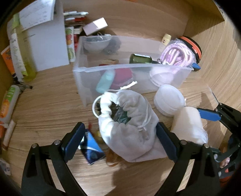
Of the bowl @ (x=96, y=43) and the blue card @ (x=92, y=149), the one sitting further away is the bowl.
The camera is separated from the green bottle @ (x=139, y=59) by 0.21 m.
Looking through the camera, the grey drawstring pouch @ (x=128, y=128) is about 0.09 m away.
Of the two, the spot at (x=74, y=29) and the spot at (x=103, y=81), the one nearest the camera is the spot at (x=103, y=81).
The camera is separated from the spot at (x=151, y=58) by 0.21 m.
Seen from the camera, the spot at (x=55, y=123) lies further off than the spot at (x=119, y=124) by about 0.03 m.
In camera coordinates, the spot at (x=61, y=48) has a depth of 0.18 m.
